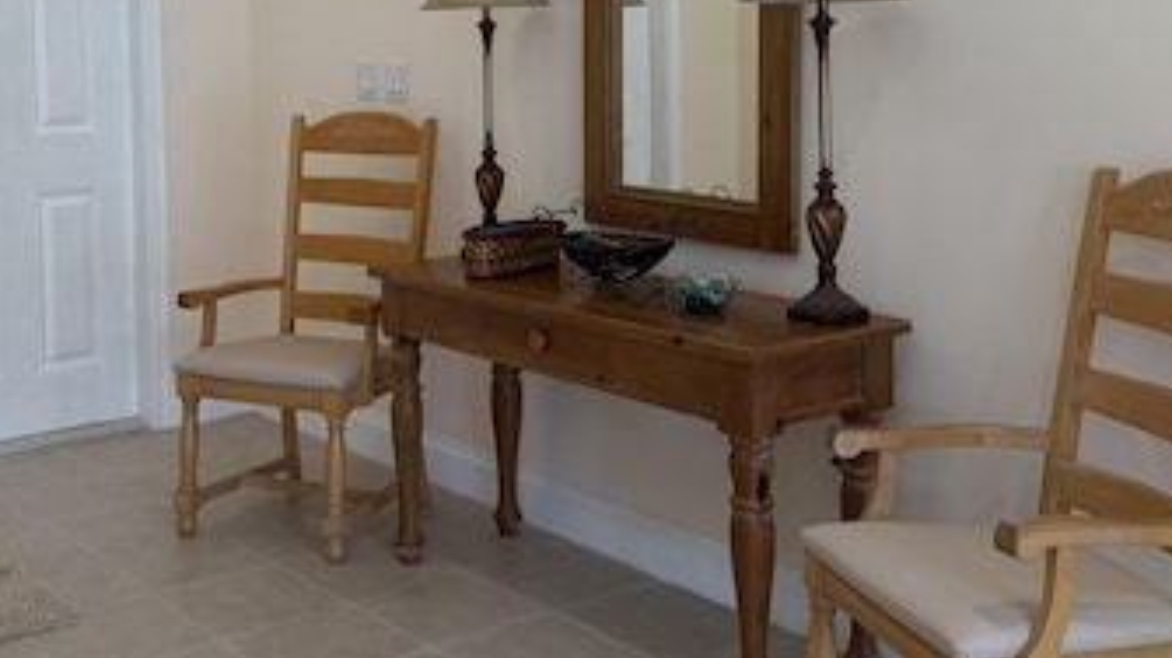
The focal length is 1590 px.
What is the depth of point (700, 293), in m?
3.21
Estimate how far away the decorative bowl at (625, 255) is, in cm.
345.9
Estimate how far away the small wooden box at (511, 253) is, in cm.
369.3
